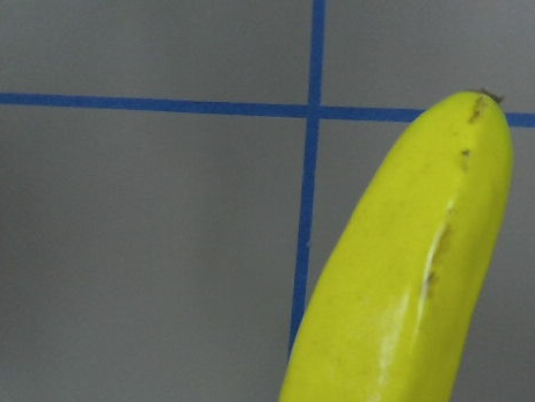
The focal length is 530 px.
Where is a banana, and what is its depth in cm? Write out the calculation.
Position in the image: (376, 352)
Edge pixels: (317, 283), (468, 327)
Apparent size = sqrt((468 - 317)^2 + (327 - 283)^2) = 157 px
Real size: about 3.7 cm
Depth = focal length * real size / apparent size = 530 * 3.7 / 157 = 12.5 cm
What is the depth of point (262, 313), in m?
0.428
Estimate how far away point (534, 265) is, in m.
0.382
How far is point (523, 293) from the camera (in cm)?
38.4
